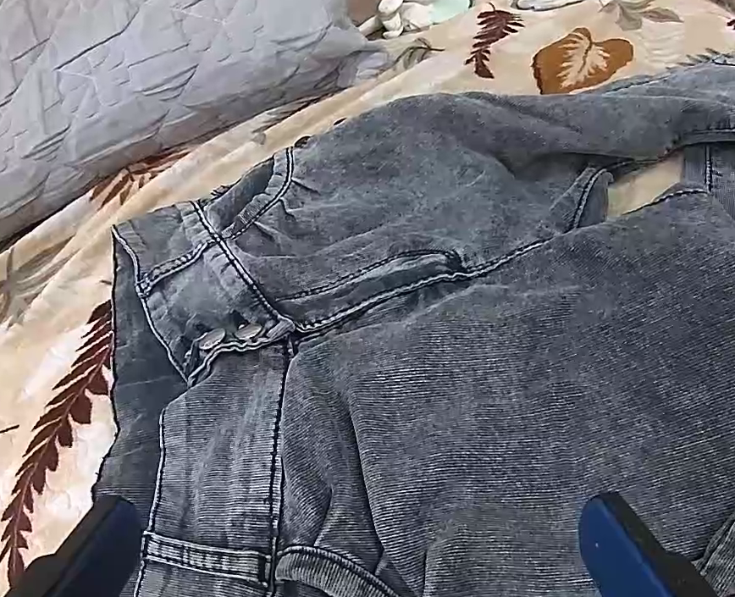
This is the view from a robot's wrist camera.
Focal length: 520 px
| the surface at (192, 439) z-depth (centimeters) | 23 |
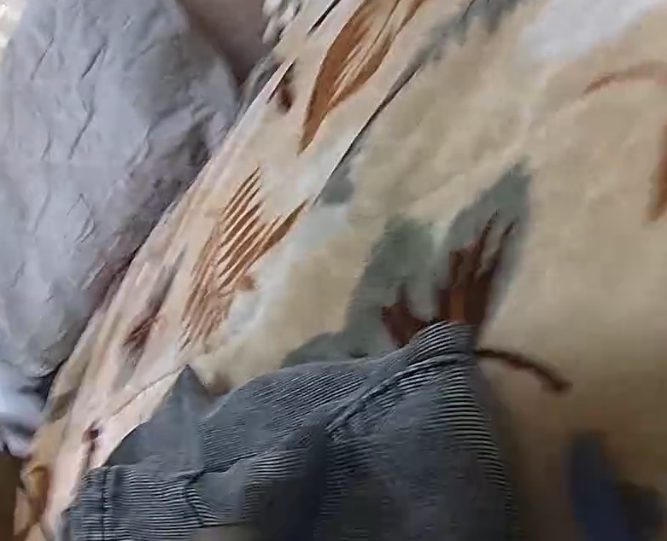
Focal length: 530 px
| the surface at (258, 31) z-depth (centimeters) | 62 |
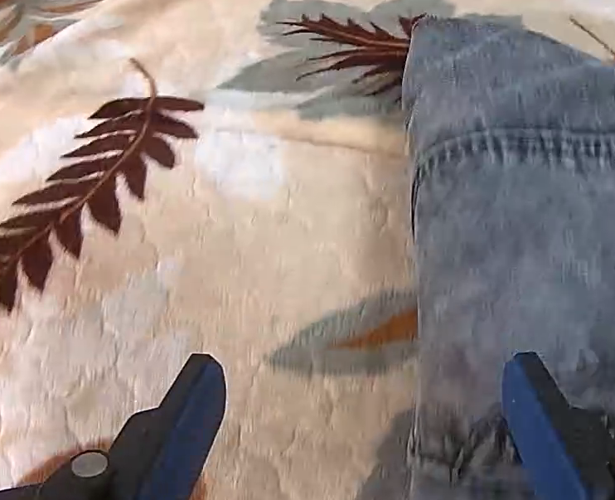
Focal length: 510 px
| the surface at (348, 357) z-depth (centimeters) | 20 |
